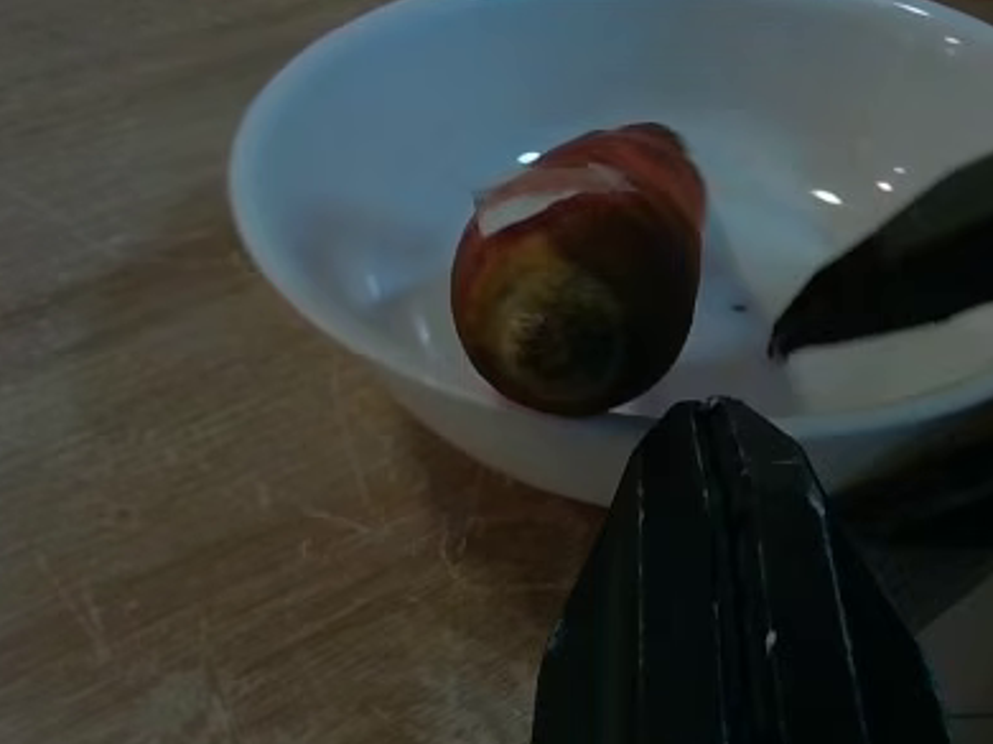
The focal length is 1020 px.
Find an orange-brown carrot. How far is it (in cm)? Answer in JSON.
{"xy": [579, 266], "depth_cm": 11.6}
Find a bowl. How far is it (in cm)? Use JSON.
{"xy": [324, 138], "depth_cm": 19.4}
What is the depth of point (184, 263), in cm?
22.7
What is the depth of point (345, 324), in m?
0.134
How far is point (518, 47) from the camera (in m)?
0.228
